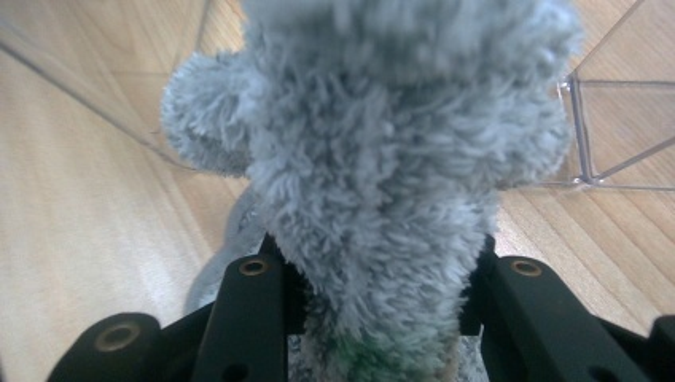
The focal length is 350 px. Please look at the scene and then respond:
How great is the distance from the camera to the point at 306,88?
0.205 ft

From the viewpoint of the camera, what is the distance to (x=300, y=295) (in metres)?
0.08

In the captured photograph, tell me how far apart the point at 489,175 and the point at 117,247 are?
0.464ft

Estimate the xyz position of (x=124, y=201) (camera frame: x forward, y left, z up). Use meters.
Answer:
(0.145, 0.089, -0.005)

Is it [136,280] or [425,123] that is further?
[136,280]

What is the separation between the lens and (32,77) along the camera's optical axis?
0.17 m

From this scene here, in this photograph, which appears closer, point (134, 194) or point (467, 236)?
point (467, 236)

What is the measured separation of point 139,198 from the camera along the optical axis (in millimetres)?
145

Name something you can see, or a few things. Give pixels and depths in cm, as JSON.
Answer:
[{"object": "stuffed animal", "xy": [381, 159], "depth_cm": 6.3}]

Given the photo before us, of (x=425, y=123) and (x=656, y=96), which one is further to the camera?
(x=656, y=96)

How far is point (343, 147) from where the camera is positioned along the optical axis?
0.209 ft

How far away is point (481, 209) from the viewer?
0.233 feet

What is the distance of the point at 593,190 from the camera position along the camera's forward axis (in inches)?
5.18

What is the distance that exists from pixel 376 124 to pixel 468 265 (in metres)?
0.04

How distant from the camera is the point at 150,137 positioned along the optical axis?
0.15 metres

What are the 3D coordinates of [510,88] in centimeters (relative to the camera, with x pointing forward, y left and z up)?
(6.2, -3.1, 1.8)

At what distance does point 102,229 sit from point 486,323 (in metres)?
0.15

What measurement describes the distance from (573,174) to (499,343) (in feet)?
0.32
